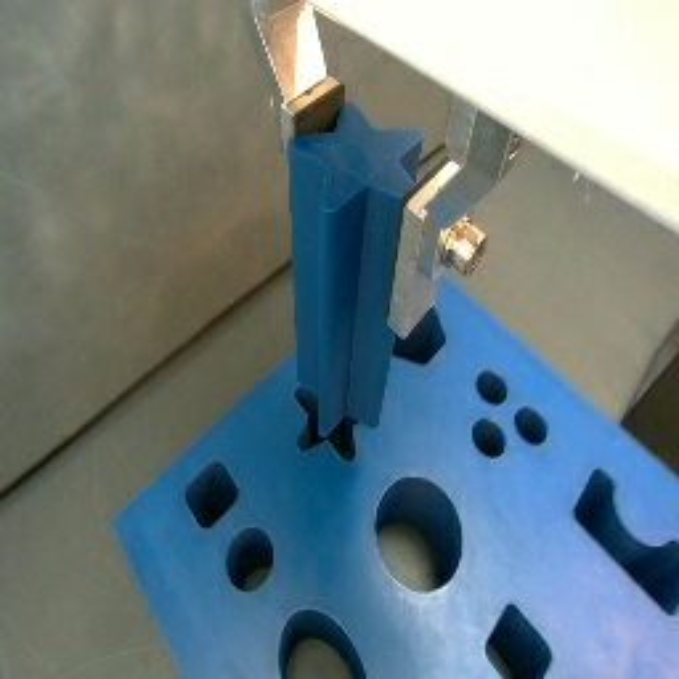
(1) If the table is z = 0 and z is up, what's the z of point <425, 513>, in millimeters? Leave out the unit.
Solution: 27
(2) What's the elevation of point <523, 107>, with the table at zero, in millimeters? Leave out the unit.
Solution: 216
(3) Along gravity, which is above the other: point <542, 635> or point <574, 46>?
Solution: point <574, 46>
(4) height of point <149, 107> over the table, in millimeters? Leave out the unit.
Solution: 101
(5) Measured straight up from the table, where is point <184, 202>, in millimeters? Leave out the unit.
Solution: 60
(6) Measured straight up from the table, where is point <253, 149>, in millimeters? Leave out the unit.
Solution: 65
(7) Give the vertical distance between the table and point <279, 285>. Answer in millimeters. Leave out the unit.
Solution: 0
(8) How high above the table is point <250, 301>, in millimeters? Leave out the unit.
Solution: 0
